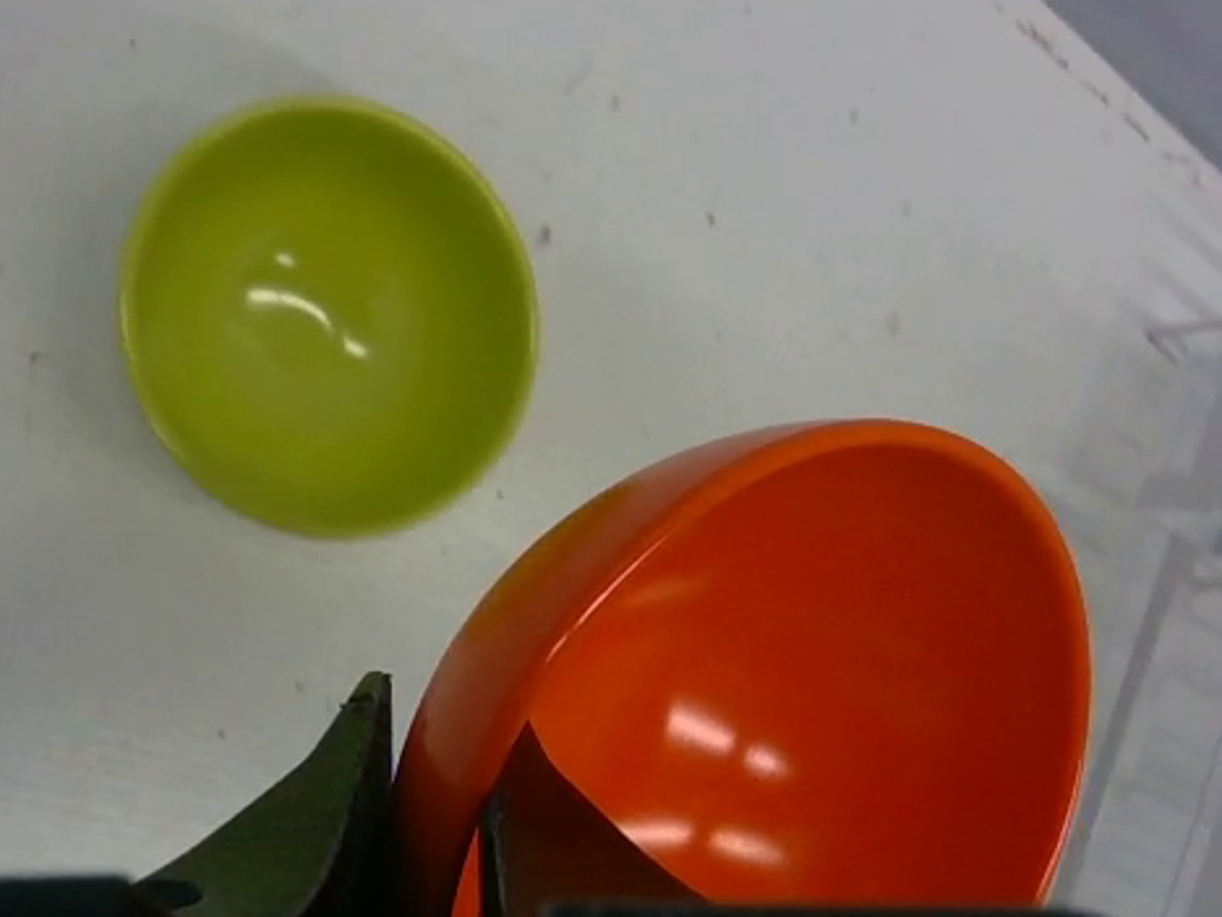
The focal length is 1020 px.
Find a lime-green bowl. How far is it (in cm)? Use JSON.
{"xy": [330, 296], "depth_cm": 29.4}
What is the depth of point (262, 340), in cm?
29.1
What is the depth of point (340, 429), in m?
0.298
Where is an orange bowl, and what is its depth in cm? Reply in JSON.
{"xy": [800, 649], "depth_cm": 18.0}
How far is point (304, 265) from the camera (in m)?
0.288
